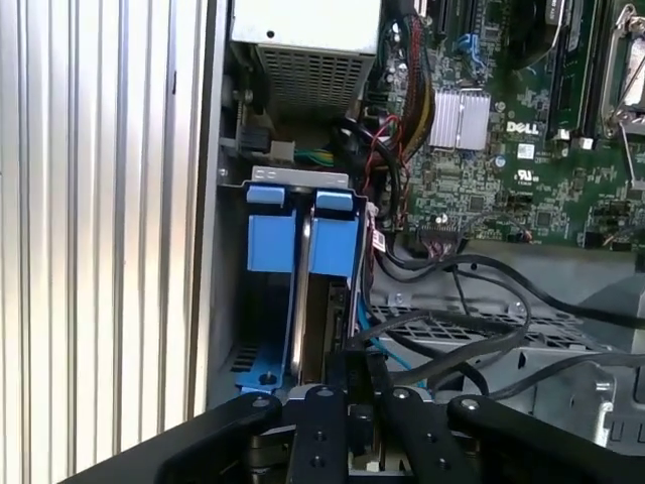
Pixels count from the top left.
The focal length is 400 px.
[request] Could you estimate how far the surface at (x=178, y=236) is from the camera in millimetres? Just the number.
[reply] 335
[request] Could you estimate how far the surface at (x=446, y=337) is from the camera in millimetres? Just the number.
[reply] 264
[request] Could you estimate how far the disk at pixel (x=300, y=303) is from the camera in millimetres? Just the number.
[reply] 196
[request] Could you estimate how far the surface at (x=530, y=281) is from the camera in millimetres? Just the number.
[reply] 337
